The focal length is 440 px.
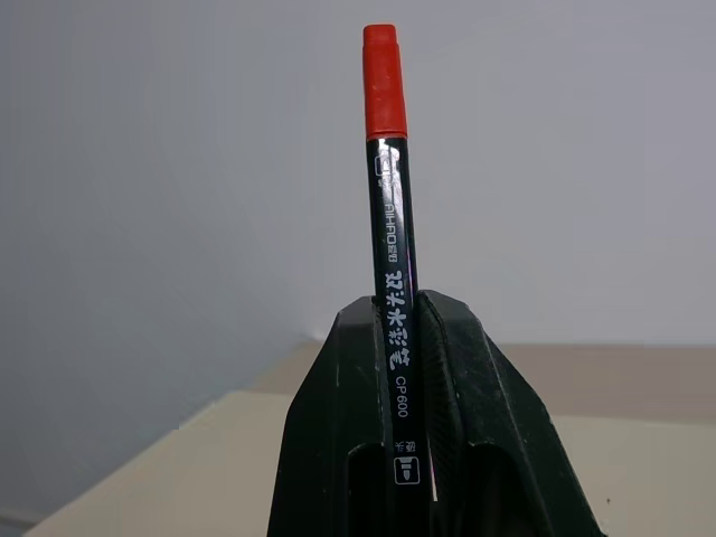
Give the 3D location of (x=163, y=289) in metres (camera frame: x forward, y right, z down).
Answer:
(0.773, -0.337, 0.031)

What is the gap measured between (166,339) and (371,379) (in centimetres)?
81.0

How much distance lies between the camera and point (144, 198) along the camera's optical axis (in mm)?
752

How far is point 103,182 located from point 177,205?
0.16 meters

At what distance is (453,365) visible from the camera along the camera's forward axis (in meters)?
0.07

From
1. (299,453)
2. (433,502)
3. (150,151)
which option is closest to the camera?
(299,453)

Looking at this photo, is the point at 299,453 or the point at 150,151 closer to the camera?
the point at 299,453

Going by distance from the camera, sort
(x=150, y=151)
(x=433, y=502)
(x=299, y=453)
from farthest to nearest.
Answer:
(x=150, y=151) > (x=433, y=502) > (x=299, y=453)

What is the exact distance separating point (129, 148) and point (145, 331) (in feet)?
1.07

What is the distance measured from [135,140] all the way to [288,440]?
810 mm

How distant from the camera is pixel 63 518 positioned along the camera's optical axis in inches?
12.38

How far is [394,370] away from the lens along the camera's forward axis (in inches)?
3.35

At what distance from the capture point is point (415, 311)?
8.9cm

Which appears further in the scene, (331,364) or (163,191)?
(163,191)

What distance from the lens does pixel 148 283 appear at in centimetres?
78.0

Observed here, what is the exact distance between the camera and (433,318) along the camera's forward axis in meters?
0.08

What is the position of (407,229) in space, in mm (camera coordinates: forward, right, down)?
(95, 11, -9)

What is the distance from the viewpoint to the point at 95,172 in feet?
2.54

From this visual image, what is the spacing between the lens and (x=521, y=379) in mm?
67

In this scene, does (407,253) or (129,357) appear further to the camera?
(129,357)

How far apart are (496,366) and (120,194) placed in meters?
0.83

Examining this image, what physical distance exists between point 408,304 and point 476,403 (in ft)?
0.10

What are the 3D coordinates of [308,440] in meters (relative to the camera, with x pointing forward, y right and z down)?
(0.060, -0.006, 0.023)
